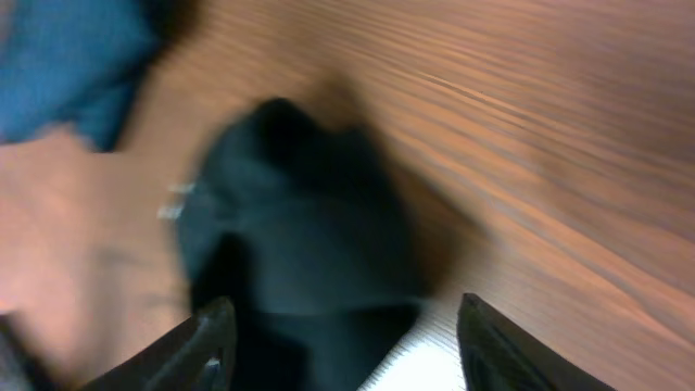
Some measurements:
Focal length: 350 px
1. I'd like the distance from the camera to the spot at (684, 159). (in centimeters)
18.8 cm
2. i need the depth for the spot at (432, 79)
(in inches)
10.0 in
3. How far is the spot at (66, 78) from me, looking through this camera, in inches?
14.0 in
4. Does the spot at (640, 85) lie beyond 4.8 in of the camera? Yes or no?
Yes
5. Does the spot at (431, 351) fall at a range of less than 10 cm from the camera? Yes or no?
No
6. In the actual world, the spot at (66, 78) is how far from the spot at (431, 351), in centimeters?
42.4 cm
